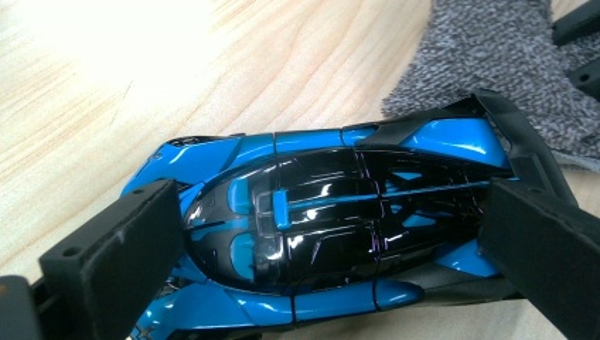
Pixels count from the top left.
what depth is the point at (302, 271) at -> The point at (302, 271) sits 8.7 centimetres from the camera.
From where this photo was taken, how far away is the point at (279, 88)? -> Measured from the camera, the point at (279, 88) is 14.8 centimetres away.
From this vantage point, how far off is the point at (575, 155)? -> The point at (575, 155) lies at roughly 12.2 centimetres from the camera.
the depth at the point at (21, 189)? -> Measured from the camera, the point at (21, 189) is 12.5 centimetres away.
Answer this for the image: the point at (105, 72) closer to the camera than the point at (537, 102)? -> no
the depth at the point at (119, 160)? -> From the viewpoint of this photo, the point at (119, 160) is 13.1 centimetres away.
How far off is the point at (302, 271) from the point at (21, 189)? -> A string stretched from the point at (21, 189) to the point at (302, 271) would measure 12.3 centimetres.
